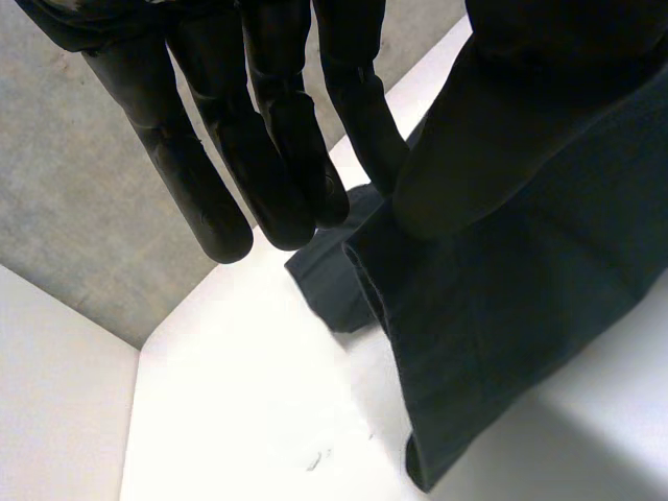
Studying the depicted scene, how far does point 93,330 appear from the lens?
744mm

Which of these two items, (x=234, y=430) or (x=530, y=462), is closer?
(x=530, y=462)

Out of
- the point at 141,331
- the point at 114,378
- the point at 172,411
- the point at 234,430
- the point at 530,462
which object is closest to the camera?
the point at 530,462

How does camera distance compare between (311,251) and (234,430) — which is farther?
(311,251)

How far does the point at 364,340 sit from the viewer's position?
0.366m

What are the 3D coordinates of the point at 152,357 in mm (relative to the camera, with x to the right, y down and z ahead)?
(-319, 182, 715)

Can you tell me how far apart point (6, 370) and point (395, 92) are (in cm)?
77.0

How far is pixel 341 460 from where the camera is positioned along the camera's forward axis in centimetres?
29.5

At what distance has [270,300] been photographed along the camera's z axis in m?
0.549

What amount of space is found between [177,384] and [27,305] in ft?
1.011

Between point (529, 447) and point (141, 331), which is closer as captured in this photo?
point (529, 447)

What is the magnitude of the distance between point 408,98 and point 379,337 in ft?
1.735

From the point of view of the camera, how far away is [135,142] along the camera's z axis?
0.711m

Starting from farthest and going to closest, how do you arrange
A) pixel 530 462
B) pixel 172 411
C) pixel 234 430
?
pixel 172 411
pixel 234 430
pixel 530 462

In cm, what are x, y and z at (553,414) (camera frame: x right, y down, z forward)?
(12.2, 9.0, 22.7)

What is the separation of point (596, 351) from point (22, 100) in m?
0.816

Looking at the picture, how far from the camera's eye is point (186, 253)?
799 mm

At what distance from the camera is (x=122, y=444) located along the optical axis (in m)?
0.542

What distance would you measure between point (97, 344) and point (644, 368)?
0.764 meters

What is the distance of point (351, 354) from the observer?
1.197ft

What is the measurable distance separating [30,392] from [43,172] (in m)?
0.368

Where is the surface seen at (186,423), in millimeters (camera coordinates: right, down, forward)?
(-176, 200, 482)

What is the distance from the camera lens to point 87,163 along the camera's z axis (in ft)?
2.279
